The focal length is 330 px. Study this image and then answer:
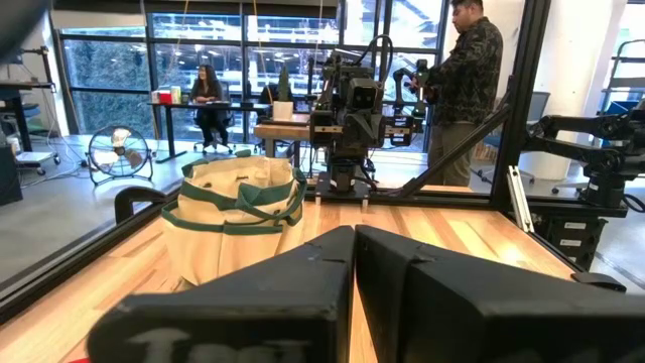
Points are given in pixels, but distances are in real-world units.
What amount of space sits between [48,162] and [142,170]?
3.492 ft

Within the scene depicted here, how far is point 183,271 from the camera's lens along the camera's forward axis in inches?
15.57

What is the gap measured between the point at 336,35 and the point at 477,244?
417.8 centimetres

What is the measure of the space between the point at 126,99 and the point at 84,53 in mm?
840

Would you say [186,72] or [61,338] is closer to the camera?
[61,338]

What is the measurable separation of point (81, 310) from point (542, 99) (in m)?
4.11

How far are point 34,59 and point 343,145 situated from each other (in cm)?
461.5

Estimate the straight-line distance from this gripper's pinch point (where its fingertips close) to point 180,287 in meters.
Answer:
0.38

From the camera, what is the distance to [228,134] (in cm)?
421.5

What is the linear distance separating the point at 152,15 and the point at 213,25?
84.2cm

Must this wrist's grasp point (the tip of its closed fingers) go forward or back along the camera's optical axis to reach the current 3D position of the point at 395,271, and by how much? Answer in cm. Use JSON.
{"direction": "back", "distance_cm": 3.8}

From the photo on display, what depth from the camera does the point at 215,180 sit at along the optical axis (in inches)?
18.29

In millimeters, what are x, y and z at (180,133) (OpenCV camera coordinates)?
(-1935, -692, 4384)

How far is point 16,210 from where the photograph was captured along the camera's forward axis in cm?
271.1

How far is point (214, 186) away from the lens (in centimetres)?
46.3

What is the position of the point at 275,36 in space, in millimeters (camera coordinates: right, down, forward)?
(-637, -1928, 4235)

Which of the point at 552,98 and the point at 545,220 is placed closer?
the point at 545,220

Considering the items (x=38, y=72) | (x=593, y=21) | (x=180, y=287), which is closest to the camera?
(x=180, y=287)

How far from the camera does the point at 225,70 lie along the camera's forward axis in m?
4.29

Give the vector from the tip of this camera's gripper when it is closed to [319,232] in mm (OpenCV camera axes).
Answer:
(-19, 67, 487)

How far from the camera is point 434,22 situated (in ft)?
14.16

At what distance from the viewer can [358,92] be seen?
0.63 metres

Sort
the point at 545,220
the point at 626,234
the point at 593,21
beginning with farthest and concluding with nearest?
the point at 593,21 > the point at 626,234 > the point at 545,220

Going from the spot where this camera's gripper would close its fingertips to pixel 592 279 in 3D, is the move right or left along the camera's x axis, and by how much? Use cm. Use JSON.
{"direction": "right", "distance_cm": 37.0}

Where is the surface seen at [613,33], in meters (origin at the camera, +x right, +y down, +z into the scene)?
(2.992, -1.567, 3.355)

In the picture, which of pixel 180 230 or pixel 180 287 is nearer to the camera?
pixel 180 230

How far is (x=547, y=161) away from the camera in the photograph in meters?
3.42
